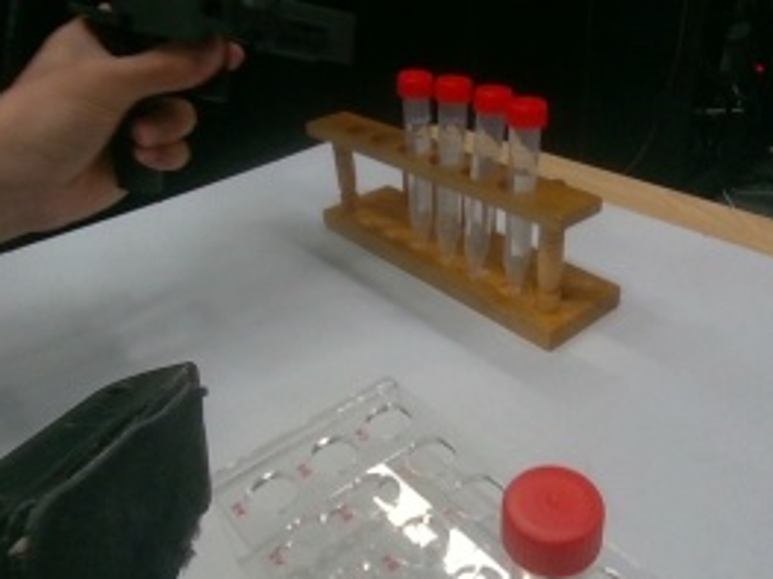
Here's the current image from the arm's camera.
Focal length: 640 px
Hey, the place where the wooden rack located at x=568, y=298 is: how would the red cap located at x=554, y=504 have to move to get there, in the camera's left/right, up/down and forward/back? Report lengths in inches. 2.0 right, 2.5 up, 10.3 forward
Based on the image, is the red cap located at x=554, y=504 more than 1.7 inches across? No.
